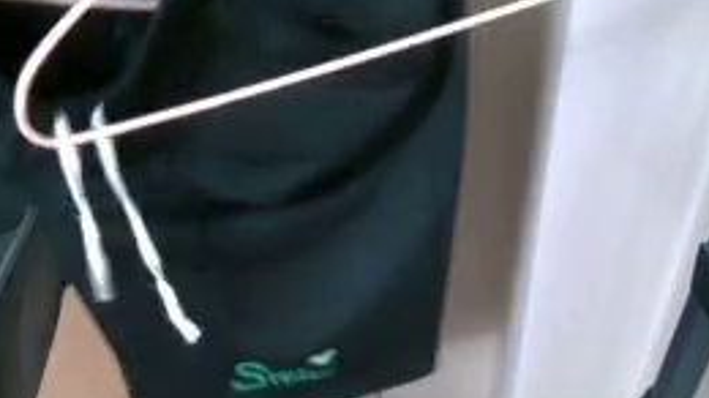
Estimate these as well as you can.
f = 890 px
> Determine whether the point at (x=595, y=34) is located at a distance greater than 30 cm from the camera.
yes
> Quick one: the point at (x=702, y=83) nearer the lens than the point at (x=647, y=355)?
yes
> Is the point at (x=664, y=80) at a shallower depth than the point at (x=609, y=235)?
yes
